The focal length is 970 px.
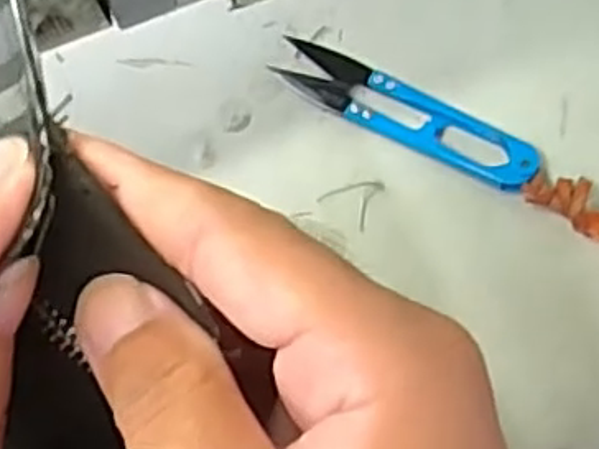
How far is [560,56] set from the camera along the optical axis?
34.2cm

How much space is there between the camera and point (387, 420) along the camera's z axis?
157mm

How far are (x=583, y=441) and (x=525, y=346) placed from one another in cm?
3.5

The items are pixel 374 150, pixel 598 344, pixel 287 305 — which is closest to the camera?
pixel 287 305

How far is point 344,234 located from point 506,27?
0.10 m

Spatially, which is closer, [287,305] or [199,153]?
[287,305]

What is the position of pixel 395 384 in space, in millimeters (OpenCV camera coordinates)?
(16, 27, 159)

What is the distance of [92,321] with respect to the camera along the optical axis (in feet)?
0.63

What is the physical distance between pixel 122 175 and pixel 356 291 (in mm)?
51

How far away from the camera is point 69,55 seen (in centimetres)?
36.8

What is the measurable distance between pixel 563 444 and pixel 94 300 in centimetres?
16.5

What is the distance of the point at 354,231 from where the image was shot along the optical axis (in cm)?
32.7

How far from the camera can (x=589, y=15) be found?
13.55 inches

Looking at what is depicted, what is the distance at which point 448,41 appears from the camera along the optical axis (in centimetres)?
35.0

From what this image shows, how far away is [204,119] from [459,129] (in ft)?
0.30

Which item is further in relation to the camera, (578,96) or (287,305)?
(578,96)

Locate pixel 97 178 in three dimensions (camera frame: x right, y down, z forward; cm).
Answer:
(-3.8, -0.9, 18.8)

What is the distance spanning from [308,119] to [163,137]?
5.2 cm

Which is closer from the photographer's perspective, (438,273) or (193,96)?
(438,273)

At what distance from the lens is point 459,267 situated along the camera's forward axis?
315 millimetres

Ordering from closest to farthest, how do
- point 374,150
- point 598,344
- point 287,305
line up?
point 287,305 < point 598,344 < point 374,150

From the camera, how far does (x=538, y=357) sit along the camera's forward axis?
0.30 meters

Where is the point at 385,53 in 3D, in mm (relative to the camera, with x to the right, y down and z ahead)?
(31, -62, 350)
